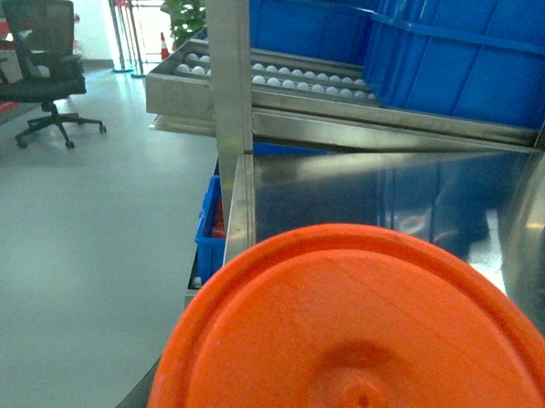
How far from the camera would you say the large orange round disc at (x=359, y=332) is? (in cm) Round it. I'd say 8 cm.
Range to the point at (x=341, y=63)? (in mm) The depth is 1131 mm.
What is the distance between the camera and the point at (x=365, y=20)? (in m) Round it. Looks like 1.11 m.
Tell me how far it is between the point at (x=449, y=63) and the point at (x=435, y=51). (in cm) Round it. About 4 cm.
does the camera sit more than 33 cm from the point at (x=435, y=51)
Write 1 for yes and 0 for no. 1
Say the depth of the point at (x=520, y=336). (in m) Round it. Around 0.07 m.
